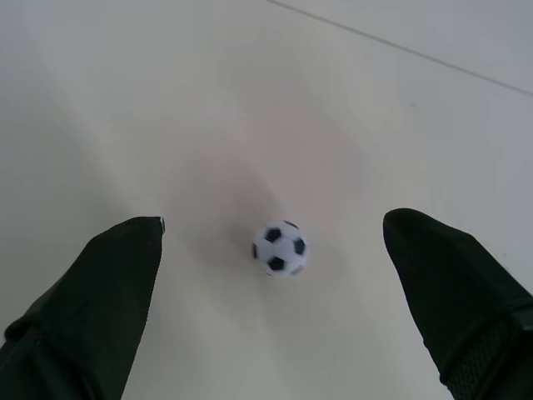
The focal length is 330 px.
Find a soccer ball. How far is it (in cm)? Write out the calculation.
Position in the image: (281, 248)
Edge pixels: (263, 228), (300, 271)
Apparent size = √((300 − 263)² + (271 − 228)²) = 57 px
Physical size ≈ 2.1 cm
Depth = focal length × physical size / apparent size = 330 × 2.1 / 57 = 12.2 cm
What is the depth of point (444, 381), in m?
0.071
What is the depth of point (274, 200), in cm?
14.9
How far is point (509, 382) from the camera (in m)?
0.058
